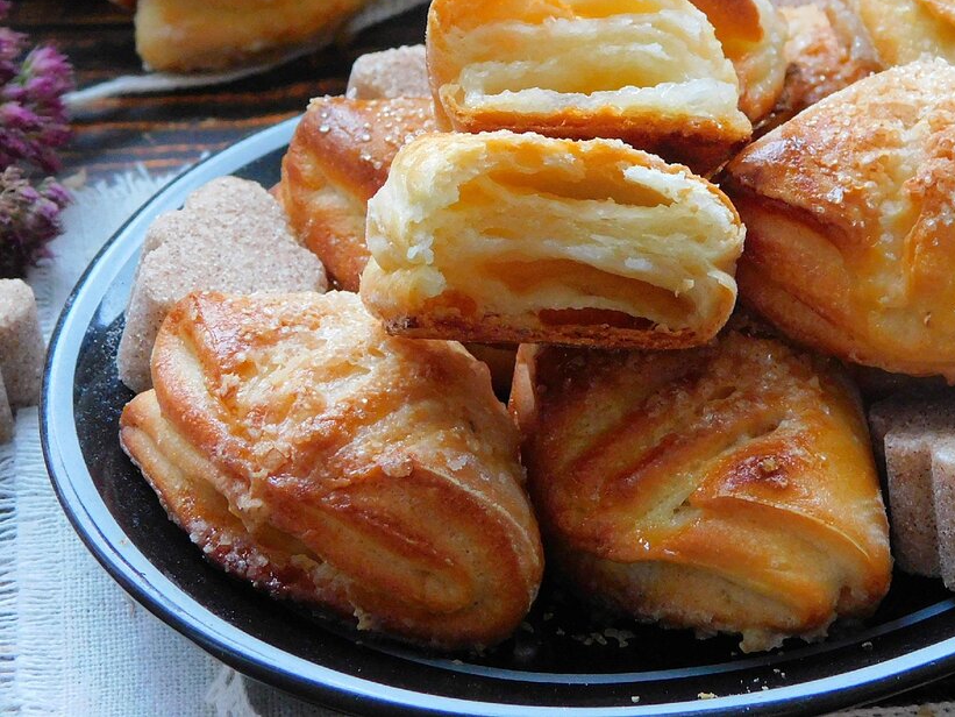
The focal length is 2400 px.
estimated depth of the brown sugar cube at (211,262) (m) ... 0.428
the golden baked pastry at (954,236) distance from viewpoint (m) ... 0.383
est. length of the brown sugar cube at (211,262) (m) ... 0.039
